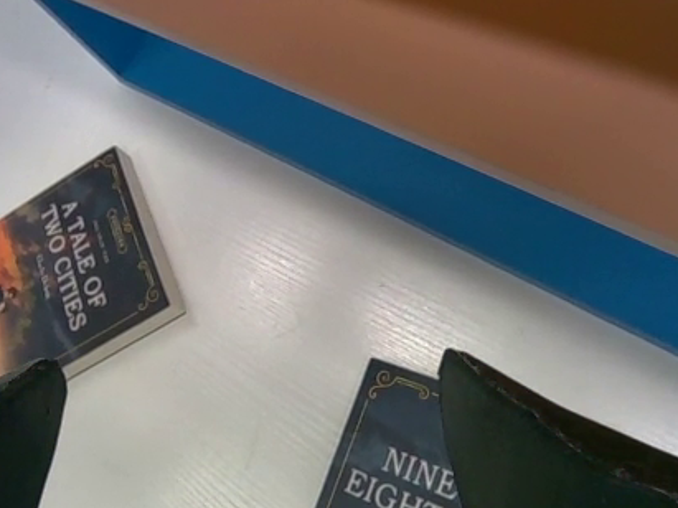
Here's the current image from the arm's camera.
The spot at pixel x=302, y=266 is at a depth of 42.6 cm.
From the viewpoint of this photo, the spot at pixel x=593, y=197 is 24.9 cm away.
Along the camera's viewing axis, the spot at pixel x=502, y=14 is 28.0 cm out.
Comparing the spot at pixel x=365, y=505 and the spot at pixel x=178, y=358, the more distant object is the spot at pixel x=178, y=358.
